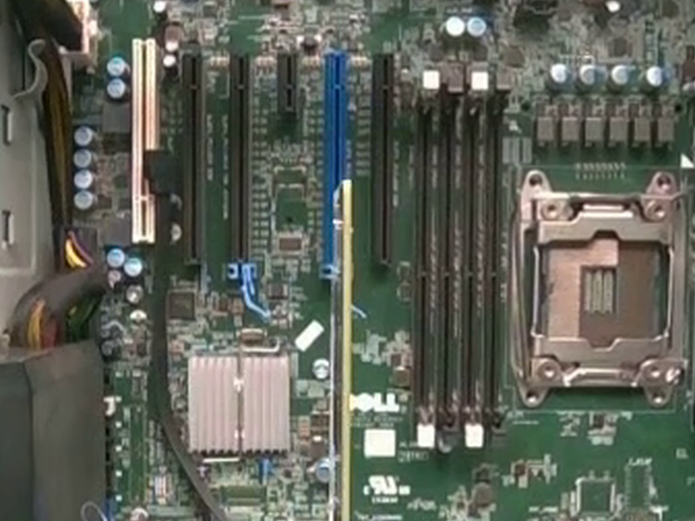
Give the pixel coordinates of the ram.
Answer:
(346,377)

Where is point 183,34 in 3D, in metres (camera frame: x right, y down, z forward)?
(-0.072, -0.098, 0.355)

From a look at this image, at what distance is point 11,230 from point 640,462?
284 mm

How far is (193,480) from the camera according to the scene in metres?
0.343

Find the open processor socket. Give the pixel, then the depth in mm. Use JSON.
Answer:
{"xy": [602, 284], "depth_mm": 364}

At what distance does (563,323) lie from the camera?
362 mm

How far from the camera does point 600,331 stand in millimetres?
364

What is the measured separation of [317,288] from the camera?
0.358 meters

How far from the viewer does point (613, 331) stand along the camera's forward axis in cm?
36.4

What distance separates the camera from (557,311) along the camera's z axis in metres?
0.362

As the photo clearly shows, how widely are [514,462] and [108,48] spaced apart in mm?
254

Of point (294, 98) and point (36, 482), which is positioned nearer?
point (36, 482)

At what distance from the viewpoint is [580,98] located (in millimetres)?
367

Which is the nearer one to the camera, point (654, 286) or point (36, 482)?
point (36, 482)

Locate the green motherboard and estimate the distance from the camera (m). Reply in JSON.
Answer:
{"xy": [590, 503], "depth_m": 0.366}

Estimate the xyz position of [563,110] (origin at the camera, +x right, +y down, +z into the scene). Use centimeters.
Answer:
(9.3, -6.4, 36.5)

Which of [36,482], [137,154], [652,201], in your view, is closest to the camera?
[36,482]

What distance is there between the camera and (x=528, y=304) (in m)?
0.362

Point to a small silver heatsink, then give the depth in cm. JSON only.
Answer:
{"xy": [236, 402], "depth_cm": 34.9}

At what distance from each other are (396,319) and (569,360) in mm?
78

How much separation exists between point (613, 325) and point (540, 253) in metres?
0.045
